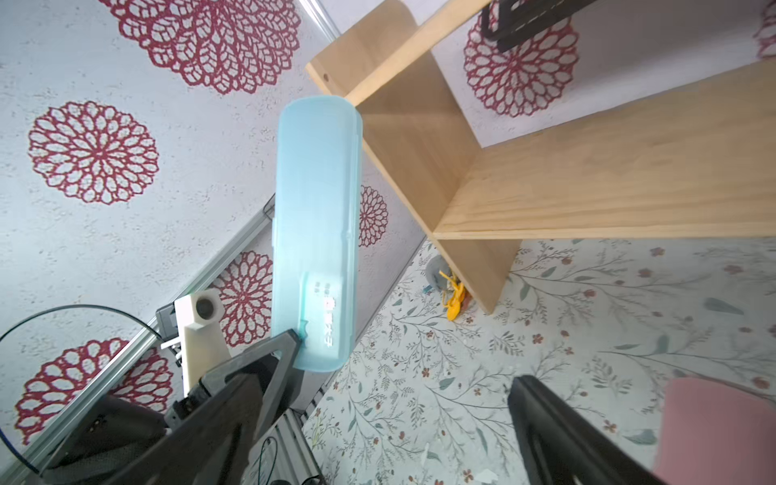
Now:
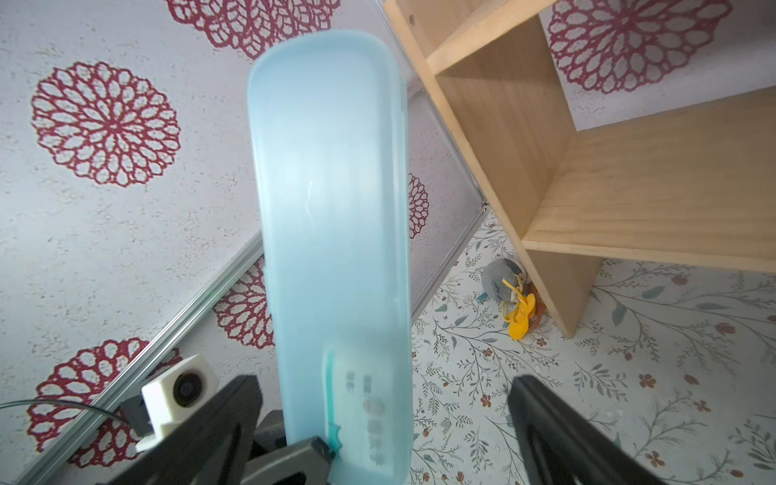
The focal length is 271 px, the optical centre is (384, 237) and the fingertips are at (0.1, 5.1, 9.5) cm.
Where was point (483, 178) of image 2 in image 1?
[395, 186]
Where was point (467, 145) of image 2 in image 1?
[379, 163]
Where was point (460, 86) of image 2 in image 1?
[370, 120]
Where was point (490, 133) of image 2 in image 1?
[398, 152]
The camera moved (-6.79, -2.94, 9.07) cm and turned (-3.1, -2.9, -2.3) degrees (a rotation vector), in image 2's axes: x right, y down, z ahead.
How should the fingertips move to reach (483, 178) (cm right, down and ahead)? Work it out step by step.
Match in image 1: (395, 186)
Lens distortion: small
Corrected for the turn = (395, 186) rotated by (3.1, 2.9, 2.3) degrees = (411, 171)
Parallax in x = 411 - 483 = -72 px
Pixels from centre = 411 - 384 = 27 px
Depth = (focal length × move right - pixels from centre × move ahead) / parallax = (271 × (-6.79) - 27 × 9.07) / (-72) = (-1840.09 - 244.89) / (-72) = -2084.98 / (-72) = 29.0 cm
Right of the camera ≈ 10.6 cm
Down from the camera ≈ -5.9 cm
From the fingertips = (right, down, depth) - fingertips = (10.6, -5.9, 29.0) - (0.1, 5.1, 9.5) = (10.5, -11.0, 19.5) cm
Is that point where the fingertips would close? no
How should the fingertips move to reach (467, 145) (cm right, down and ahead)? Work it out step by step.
Match in image 1: (379, 163)
Lens distortion: small
Corrected for the turn = (379, 163) rotated by (3.1, 2.9, 2.3) degrees = (396, 147)
Parallax in x = 396 - 467 = -71 px
Pixels from centre = 396 - 384 = 12 px
Depth = (focal length × move right - pixels from centre × move ahead) / parallax = (271 × (-6.79) - 12 × 9.07) / (-71) = (-1840.09 - 108.84) / (-71) = -1948.93 / (-71) = 27.4 cm
Right of the camera ≈ 8.4 cm
Down from the camera ≈ -8.7 cm
From the fingertips = (right, down, depth) - fingertips = (8.4, -8.7, 27.4) - (0.1, 5.1, 9.5) = (8.3, -13.8, 17.9) cm
Is that point where the fingertips would close? no
